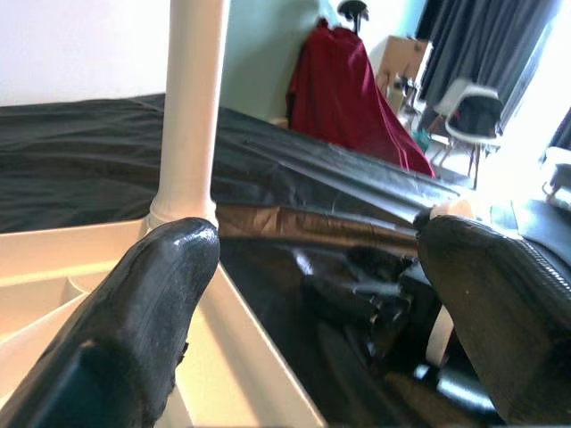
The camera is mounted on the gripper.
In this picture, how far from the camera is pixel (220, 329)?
238 millimetres.
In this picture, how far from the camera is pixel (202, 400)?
199 millimetres.
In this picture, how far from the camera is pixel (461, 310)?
84 millimetres.
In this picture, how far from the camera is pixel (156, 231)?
82 millimetres.
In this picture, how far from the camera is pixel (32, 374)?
57 millimetres.
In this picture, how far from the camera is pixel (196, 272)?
84 millimetres.
